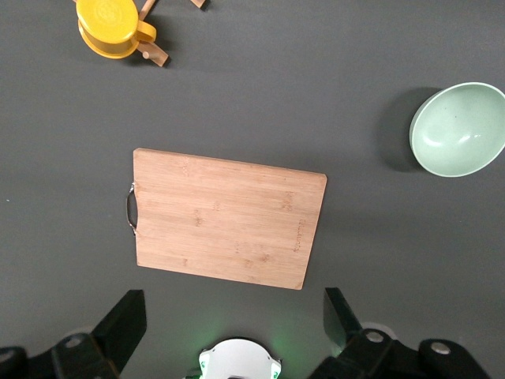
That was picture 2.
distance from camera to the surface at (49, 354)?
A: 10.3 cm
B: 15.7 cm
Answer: A
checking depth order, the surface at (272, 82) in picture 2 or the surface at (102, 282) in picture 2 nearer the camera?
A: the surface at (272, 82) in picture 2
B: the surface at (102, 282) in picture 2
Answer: A
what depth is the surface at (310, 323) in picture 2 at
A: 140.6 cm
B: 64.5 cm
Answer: B
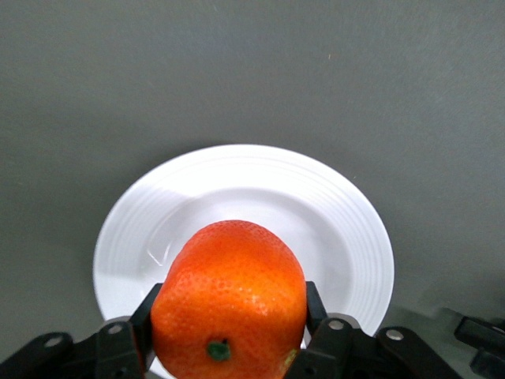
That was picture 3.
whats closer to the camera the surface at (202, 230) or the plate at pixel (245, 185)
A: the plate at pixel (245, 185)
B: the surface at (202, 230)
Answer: B
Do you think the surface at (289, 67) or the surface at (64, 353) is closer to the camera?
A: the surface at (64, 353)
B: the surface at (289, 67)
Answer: A
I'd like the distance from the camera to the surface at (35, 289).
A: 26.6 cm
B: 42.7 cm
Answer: A
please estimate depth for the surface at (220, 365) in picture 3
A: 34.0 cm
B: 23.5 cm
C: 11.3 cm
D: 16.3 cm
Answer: C
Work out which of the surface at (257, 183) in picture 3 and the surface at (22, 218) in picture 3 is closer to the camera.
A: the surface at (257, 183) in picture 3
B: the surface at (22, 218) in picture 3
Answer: A
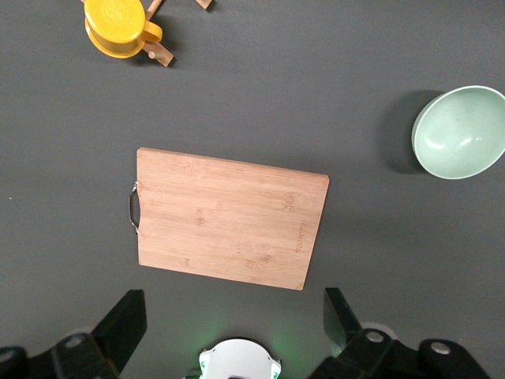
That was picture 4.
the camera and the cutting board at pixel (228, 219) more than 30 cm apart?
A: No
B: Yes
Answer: B
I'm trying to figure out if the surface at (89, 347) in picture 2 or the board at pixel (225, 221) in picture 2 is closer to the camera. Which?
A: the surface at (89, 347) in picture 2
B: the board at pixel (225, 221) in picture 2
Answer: A
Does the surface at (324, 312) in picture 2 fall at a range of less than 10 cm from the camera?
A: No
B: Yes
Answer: A
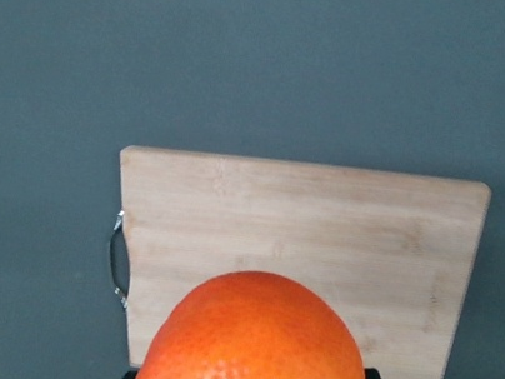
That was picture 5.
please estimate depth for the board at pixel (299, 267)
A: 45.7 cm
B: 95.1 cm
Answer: A
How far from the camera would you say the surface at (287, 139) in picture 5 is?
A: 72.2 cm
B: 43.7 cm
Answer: B
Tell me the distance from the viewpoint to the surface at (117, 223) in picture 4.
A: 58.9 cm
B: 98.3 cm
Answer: A
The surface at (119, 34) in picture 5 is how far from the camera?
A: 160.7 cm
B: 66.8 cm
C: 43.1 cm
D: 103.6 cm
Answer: C
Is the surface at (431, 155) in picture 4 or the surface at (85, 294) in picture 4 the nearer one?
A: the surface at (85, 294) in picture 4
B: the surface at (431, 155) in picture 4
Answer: B
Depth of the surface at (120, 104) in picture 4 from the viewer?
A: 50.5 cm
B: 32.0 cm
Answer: A
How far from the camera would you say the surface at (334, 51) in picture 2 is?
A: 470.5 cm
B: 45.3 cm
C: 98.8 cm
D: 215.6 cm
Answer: B
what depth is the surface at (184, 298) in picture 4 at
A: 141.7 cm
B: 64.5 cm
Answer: B
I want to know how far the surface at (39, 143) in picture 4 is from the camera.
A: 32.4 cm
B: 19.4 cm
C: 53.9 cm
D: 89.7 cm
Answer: C
